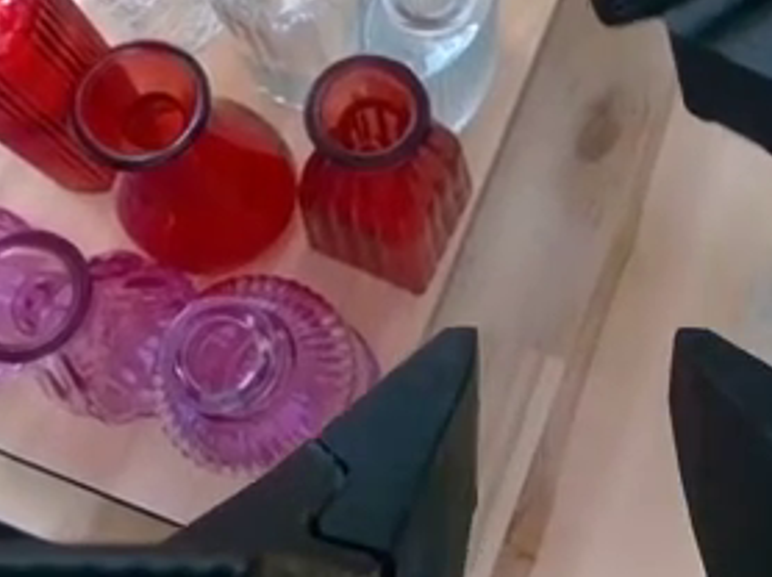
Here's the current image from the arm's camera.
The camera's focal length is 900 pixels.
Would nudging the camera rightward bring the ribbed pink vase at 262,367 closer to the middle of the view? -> No
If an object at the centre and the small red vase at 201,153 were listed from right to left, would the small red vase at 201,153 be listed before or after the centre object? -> After
